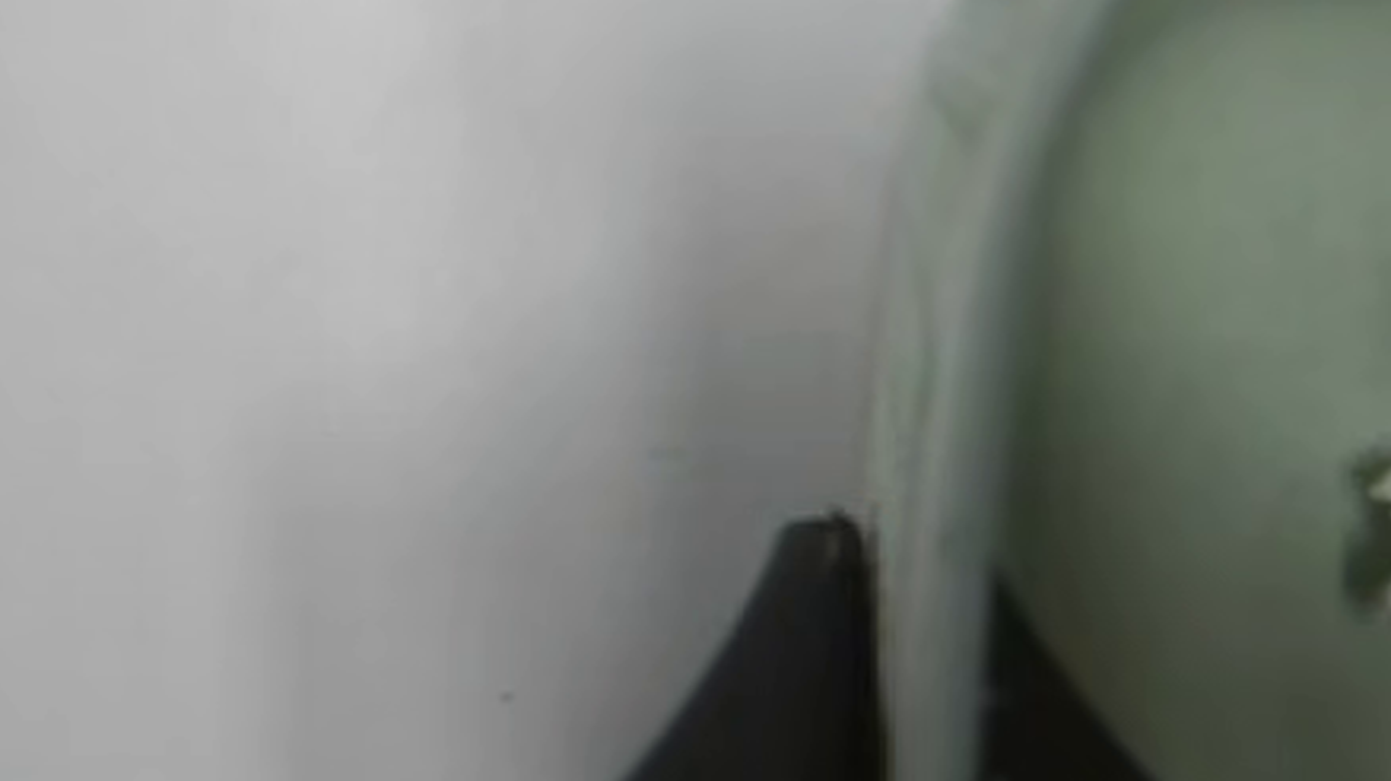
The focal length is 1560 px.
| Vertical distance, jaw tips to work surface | 8 cm |
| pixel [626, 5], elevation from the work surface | 0 cm |
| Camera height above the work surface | 20 cm |
